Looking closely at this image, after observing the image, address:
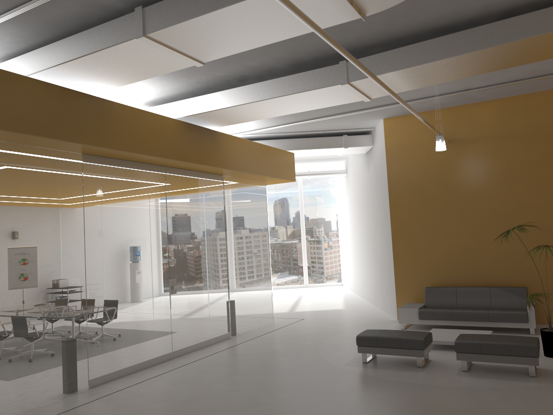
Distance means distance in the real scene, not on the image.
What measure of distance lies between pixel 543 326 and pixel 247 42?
768cm

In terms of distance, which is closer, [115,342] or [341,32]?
[341,32]

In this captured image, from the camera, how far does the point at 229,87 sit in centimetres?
807

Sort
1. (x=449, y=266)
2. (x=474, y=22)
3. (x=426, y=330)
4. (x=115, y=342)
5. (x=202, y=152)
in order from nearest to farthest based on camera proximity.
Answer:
(x=474, y=22), (x=115, y=342), (x=202, y=152), (x=426, y=330), (x=449, y=266)

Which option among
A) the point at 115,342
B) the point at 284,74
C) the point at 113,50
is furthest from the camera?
the point at 284,74

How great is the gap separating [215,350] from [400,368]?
3337mm

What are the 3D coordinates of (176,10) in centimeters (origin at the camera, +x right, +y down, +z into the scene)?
(-100, -197, 479)

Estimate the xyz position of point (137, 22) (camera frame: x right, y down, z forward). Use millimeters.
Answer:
(-1452, -1939, 5020)

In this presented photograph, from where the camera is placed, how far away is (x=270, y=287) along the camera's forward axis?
11.1 meters

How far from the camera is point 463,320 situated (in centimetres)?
886

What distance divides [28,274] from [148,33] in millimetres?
3327

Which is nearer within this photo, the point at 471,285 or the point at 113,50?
the point at 113,50

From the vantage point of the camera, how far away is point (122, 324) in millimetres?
7235

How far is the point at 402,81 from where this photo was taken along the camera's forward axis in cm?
676

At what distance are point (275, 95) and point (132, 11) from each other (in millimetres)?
2515

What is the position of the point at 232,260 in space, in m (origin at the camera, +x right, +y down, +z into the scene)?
(-0.91, 1.08, 9.86)

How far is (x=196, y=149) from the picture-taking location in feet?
27.3

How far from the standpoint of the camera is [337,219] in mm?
18779

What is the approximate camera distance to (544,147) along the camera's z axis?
927 cm

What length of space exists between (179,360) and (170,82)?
4.54 meters

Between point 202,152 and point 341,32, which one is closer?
point 341,32

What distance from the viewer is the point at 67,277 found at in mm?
6457

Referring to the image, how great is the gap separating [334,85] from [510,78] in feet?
12.3
